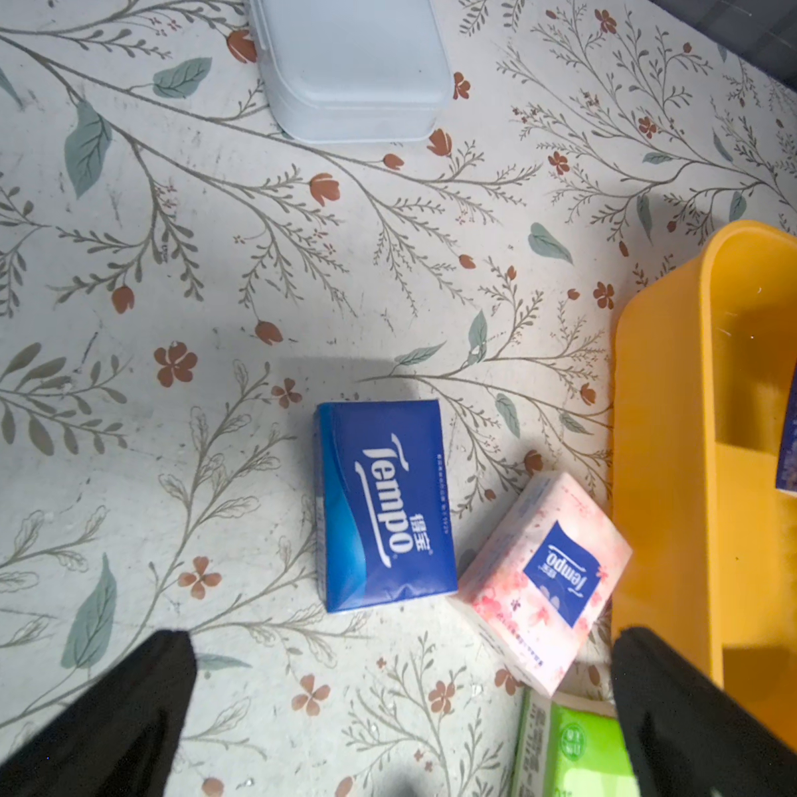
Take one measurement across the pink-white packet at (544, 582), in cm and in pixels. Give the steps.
True size ≈ 7.4 cm
Edges: (497, 649), (599, 507)
Size in the image = √((599 − 497)² + (649 − 507)²) = 175 px
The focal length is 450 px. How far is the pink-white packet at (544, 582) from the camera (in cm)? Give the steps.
Depth = focal length × true size / size in the image = 450 × 7.4 / 175 = 19.0 cm
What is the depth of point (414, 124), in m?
0.224
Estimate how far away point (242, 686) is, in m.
0.170
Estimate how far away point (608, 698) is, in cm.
22.3
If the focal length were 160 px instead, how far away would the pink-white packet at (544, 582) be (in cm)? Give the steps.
Depth = focal length × true size / size in the image = 160 × 7.4 / 175 = 6.8 cm
